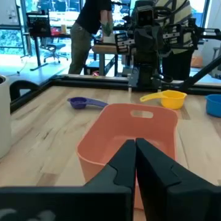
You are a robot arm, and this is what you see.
In this image, the depth of the basket at [129, 131] is roughly 44.4 cm.
